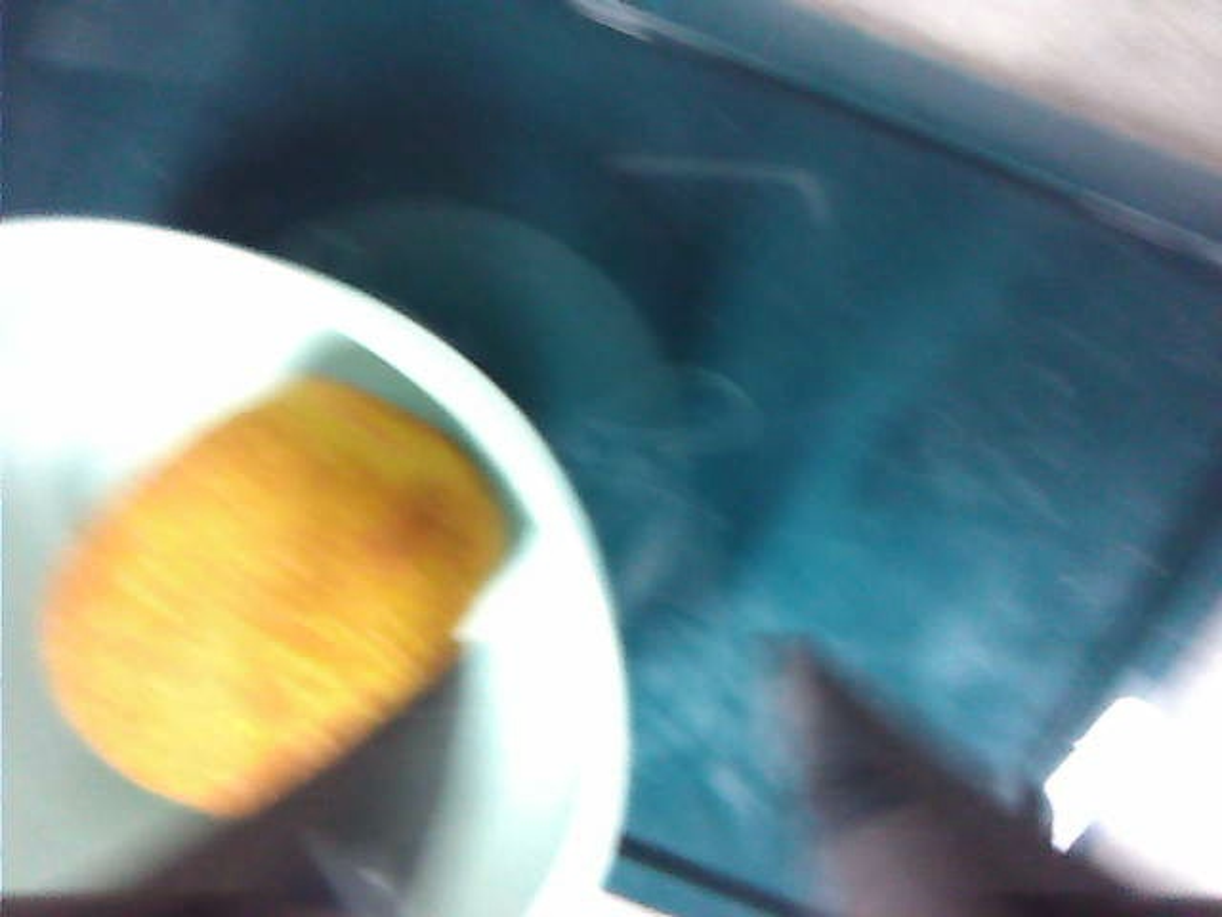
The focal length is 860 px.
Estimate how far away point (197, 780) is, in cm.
11.3
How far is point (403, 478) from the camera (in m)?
0.10
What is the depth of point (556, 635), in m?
0.11
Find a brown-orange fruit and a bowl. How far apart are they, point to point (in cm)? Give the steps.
Brown-orange fruit: pixel (252, 610), depth ~ 10.9 cm
Bowl: pixel (489, 841), depth ~ 12.8 cm
Difference across the image ~ 4.6 cm
Depth difference = 12.8 - 10.9 = 1.9 cm
Total distance = sqrt(difference across the image**2 + depth difference**2) = sqrt(4.6**2 + 1.9**2) = 5.0 cm
